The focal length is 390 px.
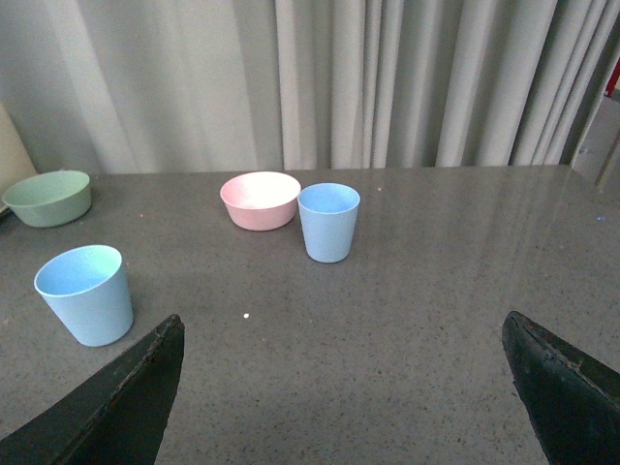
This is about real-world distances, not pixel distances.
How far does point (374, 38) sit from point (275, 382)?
0.509 metres

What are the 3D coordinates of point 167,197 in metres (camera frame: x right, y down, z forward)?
(-0.243, -0.068, 0.653)

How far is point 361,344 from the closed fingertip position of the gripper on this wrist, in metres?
0.298

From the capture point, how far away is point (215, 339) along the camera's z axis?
0.392 metres

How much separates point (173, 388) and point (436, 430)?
282 millimetres

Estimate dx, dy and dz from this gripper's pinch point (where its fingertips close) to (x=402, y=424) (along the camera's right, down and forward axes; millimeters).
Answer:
(67, 131, 213)

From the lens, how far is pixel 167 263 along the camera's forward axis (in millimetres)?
498

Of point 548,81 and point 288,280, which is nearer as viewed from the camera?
point 288,280

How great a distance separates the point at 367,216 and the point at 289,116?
0.758ft

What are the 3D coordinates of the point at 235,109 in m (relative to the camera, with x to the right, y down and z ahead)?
(-0.130, -0.221, 0.670)

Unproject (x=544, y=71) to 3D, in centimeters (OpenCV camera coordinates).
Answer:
(38.6, -27.3, 62.8)

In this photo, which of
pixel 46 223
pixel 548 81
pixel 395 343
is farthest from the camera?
pixel 548 81

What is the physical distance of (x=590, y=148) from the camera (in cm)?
69.2

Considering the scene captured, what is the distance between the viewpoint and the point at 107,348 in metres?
0.384

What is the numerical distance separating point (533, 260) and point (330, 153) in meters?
0.396

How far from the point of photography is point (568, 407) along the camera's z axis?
77 millimetres

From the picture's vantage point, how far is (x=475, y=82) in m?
0.640

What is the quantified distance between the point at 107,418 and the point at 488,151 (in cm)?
78.2

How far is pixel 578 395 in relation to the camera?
7.5cm

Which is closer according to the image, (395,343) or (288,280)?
(395,343)

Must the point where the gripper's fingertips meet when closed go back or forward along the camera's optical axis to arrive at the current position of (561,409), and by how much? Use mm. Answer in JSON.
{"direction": "back", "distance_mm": 21}

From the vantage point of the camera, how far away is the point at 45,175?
65.1 cm

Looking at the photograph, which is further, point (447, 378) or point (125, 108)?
point (125, 108)

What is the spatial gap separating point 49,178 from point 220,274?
401mm

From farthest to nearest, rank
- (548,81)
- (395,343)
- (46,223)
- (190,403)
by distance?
(548,81), (46,223), (395,343), (190,403)

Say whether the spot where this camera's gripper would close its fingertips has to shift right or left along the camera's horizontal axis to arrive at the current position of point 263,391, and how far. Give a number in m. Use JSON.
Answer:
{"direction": "left", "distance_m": 0.050}

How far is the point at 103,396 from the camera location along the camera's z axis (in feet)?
0.225
